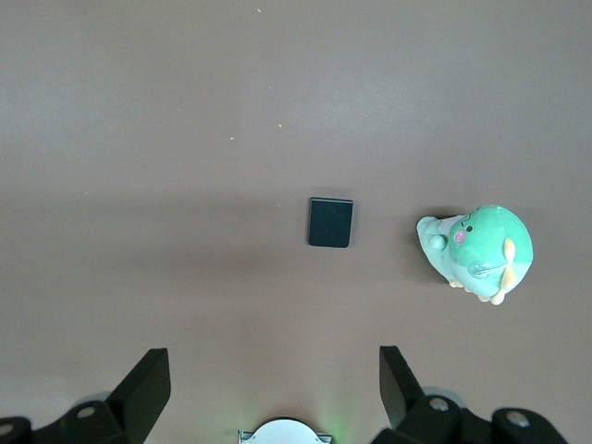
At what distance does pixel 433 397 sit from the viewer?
107 mm

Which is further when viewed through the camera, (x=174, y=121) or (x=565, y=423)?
(x=565, y=423)

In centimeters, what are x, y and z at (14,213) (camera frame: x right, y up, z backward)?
(-50.3, 1.8, -62.8)

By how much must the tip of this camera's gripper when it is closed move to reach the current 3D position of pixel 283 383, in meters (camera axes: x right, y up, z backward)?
(-0.018, -0.251, -0.530)

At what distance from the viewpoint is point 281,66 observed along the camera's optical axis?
0.572 meters

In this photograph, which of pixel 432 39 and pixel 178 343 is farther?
pixel 178 343

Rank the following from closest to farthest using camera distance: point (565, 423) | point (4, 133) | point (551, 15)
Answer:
point (551, 15) < point (4, 133) < point (565, 423)

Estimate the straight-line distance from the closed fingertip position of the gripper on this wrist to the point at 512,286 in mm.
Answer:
411

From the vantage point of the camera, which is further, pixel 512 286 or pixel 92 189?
pixel 92 189

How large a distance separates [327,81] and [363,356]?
49.9cm

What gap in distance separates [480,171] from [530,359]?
1.243 ft

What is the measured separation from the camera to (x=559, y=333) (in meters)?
0.663

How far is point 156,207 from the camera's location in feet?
2.047

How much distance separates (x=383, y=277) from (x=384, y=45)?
38.9cm

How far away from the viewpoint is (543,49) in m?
0.561

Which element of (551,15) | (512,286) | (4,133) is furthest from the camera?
(4,133)

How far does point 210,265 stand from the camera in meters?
0.645

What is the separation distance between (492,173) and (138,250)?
0.632 metres

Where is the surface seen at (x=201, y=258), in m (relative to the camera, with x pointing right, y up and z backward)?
(-0.174, -0.063, -0.642)

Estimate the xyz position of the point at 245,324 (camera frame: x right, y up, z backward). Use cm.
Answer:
(-9.8, -18.8, -66.8)

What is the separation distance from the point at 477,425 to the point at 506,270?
40.9 cm

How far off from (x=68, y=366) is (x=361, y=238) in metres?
0.617

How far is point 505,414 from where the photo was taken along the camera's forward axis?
0.098m

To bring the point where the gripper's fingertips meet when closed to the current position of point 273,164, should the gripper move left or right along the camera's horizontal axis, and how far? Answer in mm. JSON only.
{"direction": "left", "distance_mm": 31}

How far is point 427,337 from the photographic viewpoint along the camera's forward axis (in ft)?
2.194

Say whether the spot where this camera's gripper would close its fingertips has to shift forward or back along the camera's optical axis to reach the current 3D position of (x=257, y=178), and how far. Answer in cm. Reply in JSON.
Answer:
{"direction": "forward", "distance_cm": 44.7}

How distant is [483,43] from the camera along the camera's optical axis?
56.0 cm
